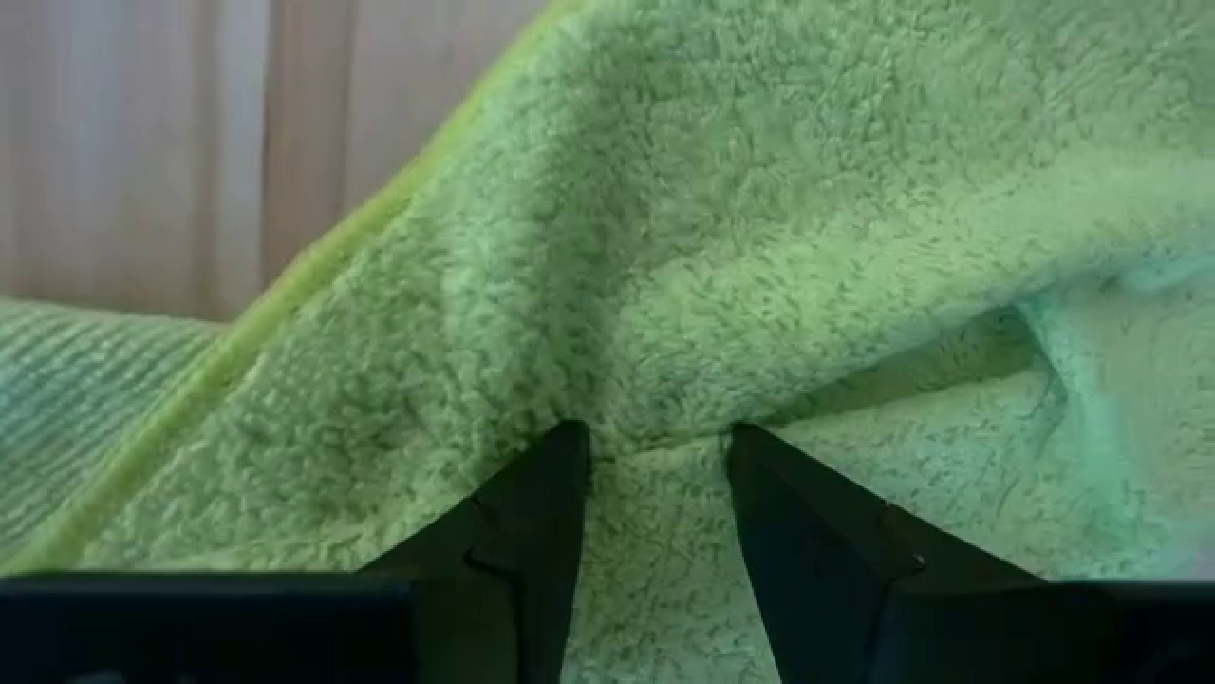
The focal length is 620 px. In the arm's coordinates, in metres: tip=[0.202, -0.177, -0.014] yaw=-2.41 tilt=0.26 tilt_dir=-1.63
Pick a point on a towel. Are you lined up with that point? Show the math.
Towel: at (824, 219)
Going straight down, the gripper lands at: (669, 455)
Gap right in the picture: about 0.027 m
Gap up in the picture: about 0.040 m
Picture right, in the arm's axes = (cos(yaw), sin(yaw)) = (cos(-2.41), sin(-2.41)) = (-0.744, -0.668)
Picture up, in the arm's axes = (-sin(yaw), cos(yaw)) = (0.668, -0.744)
Move = gap right * picture right + gap up * picture up = 0.027 * (-0.744, -0.668) + 0.040 * (0.668, -0.744) = (0.007, -0.048) m
Target = tip + move = (0.202, -0.177) + (0.007, -0.048) = (0.209, -0.225) m
Length of the move = sqrt(0.007^2 + (-0.048)^2) = 0.049 m
Lined up (within 0.02 m)? 0.049 >= 0.02, so no
